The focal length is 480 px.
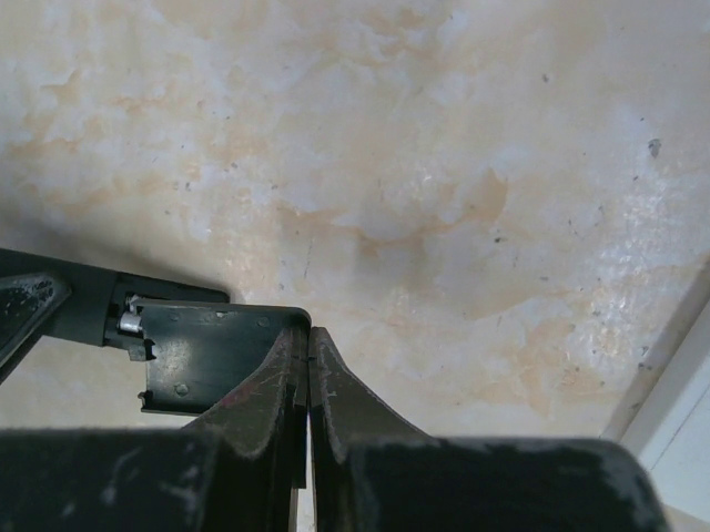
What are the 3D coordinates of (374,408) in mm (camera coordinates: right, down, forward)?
(3, 25, 85)

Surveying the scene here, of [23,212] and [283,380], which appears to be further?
[23,212]

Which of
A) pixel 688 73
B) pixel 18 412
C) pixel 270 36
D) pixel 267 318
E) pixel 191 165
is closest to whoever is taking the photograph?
pixel 267 318

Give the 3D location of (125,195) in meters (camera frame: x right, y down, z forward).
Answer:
(-0.119, -0.037, 0.240)

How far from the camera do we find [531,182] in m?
0.187

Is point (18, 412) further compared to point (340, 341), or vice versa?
point (18, 412)

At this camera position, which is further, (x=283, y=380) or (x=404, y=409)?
(x=404, y=409)

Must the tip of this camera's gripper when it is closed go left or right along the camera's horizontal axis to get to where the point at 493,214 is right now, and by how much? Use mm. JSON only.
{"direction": "right", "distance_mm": 69}

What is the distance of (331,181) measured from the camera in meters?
0.208

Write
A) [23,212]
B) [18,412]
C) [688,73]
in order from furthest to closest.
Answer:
[18,412]
[23,212]
[688,73]

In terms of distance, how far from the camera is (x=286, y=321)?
0.145 meters

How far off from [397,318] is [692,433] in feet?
0.371

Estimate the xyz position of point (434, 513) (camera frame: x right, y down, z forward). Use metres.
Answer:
(0.005, 0.016, 0.031)

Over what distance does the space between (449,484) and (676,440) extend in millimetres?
186

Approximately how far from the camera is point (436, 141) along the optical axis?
0.631 ft

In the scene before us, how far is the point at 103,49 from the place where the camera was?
0.222 metres

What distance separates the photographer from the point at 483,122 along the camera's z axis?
0.610 feet

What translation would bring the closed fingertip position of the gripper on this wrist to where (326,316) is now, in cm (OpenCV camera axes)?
(0.1, 0.2, 7.8)

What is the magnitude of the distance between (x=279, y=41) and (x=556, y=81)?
0.360 feet

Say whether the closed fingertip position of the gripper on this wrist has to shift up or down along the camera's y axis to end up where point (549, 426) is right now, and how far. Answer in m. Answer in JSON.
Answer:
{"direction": "down", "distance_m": 0.047}

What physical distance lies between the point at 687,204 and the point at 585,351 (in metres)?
0.065

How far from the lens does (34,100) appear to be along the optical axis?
0.791ft

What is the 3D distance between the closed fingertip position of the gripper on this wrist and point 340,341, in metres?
0.081

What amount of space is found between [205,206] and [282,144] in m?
0.051

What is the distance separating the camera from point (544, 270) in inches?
7.63

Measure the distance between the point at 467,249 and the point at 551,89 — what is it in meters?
0.066

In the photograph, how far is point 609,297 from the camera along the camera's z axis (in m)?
0.190
